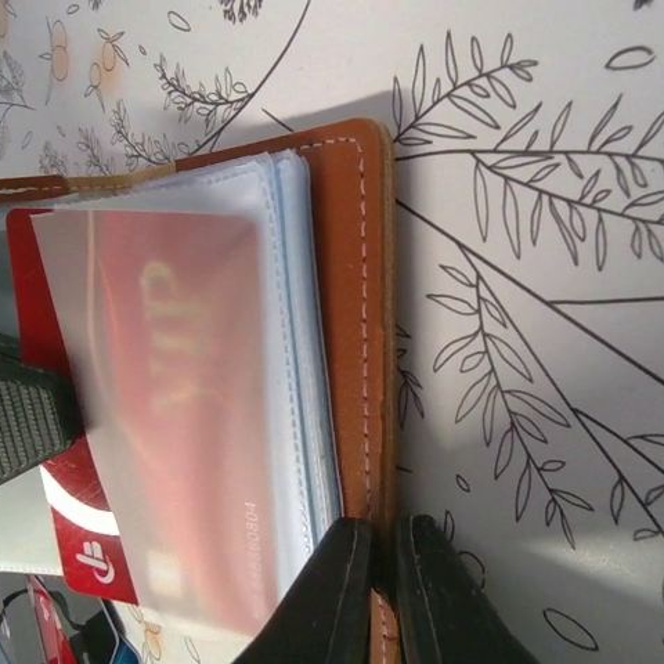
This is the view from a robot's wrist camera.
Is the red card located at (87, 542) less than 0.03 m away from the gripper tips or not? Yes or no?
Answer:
no
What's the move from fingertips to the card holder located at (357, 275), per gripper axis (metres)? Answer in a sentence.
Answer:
Head 0.01 m left, 0.04 m up and 0.01 m forward.
